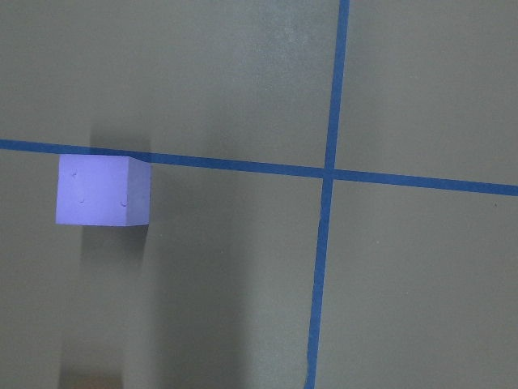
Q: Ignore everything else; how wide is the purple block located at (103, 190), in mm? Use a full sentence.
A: From the image, the width of the purple block located at (103, 190) is estimated at 82 mm.
